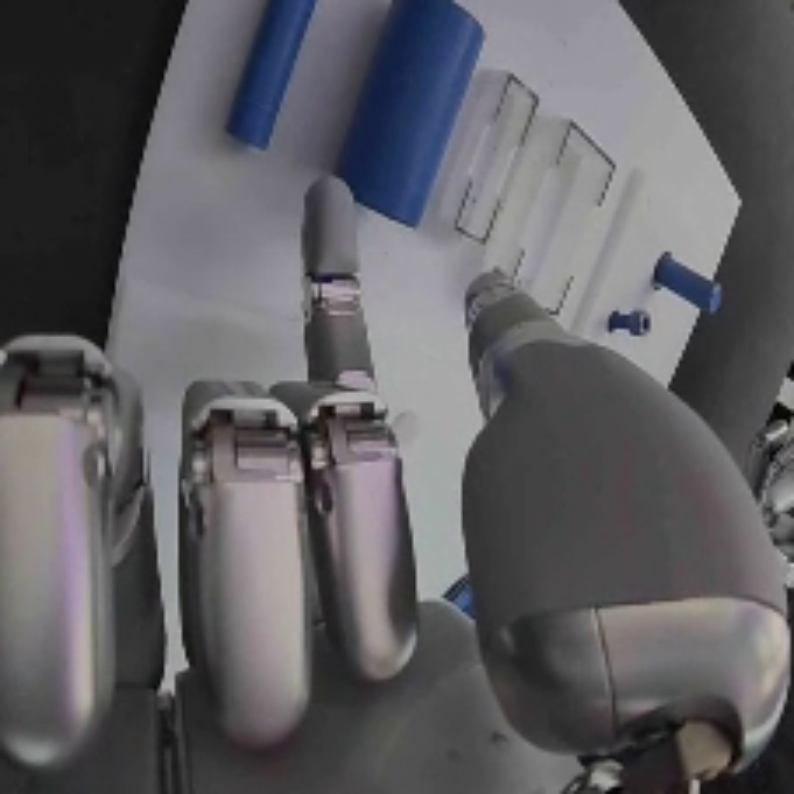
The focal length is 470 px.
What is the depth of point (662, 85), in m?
0.234
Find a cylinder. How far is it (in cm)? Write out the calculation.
Pixel: (424, 64)
Edges: (365, 89), (451, 119)
Apparent size = √((451 − 365)² + (119 − 89)²) = 91 px
True size ≈ 2.9 cm
Depth = focal length × true size / apparent size = 470 × 2.9 / 91 = 15.0 cm
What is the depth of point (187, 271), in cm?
14.8
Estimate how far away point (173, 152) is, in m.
0.134
